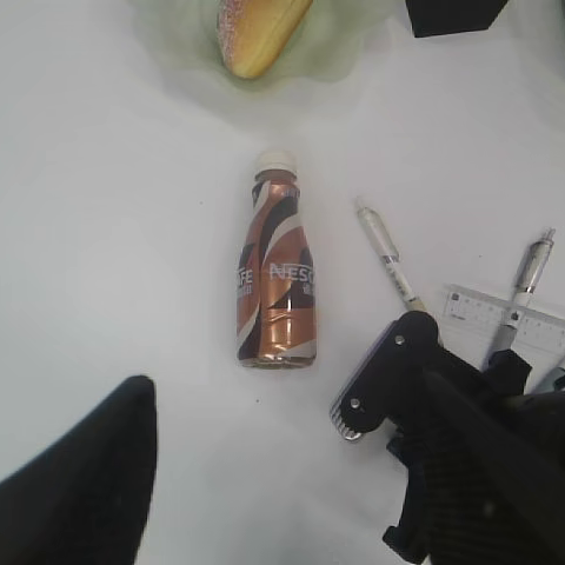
how far left-right is the pen at 539,252 relative to the hand
In centimetres, please. Roughly is fine. Count right as positive.
21
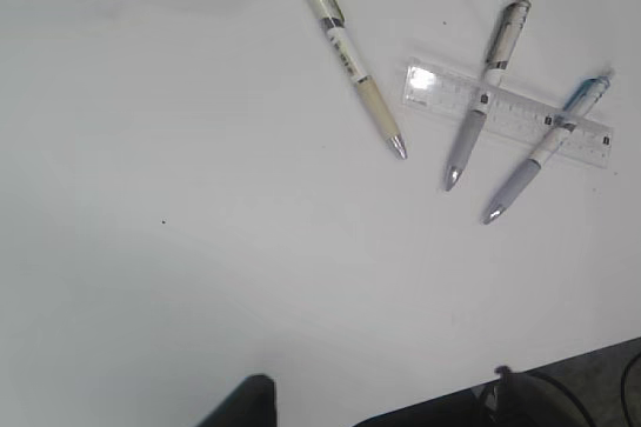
how far left-right is the pen at 346,46 relative to the hand
In centimetres, please. Roughly is fine. Count right as positive.
-2
